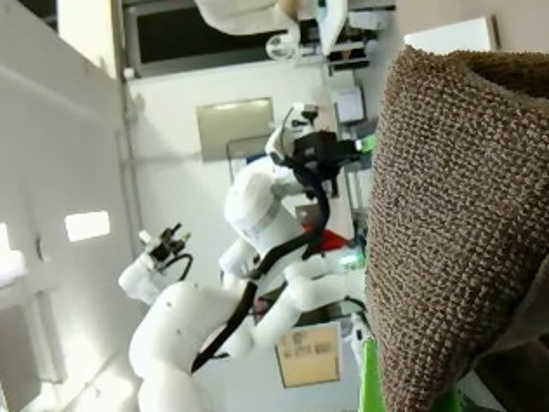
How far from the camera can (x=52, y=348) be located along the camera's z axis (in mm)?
3482

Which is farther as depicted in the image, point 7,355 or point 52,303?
point 52,303

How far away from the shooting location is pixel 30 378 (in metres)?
3.11

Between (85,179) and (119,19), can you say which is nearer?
(85,179)

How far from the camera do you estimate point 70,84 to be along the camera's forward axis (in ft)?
15.54

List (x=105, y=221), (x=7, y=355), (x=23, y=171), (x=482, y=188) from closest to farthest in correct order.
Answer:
(x=482, y=188) → (x=7, y=355) → (x=23, y=171) → (x=105, y=221)

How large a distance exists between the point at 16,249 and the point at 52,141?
1094 mm

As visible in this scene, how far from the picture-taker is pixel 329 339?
3309mm

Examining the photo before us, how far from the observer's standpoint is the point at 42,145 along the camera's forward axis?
3.97 m

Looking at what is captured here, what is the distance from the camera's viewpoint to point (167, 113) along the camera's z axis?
238.16 inches

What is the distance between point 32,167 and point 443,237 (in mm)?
3946

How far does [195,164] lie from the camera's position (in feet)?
19.90

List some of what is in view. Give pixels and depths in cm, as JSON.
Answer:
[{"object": "hanging brown cloth", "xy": [497, 228], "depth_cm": 10.5}]

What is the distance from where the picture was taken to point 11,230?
329.3 centimetres

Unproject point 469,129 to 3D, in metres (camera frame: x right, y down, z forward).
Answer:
(0.034, -0.014, 0.108)

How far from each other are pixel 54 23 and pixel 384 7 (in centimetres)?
455.2

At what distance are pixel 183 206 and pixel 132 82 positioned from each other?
4.235ft

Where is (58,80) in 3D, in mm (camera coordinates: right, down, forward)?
(-1614, -894, 4452)
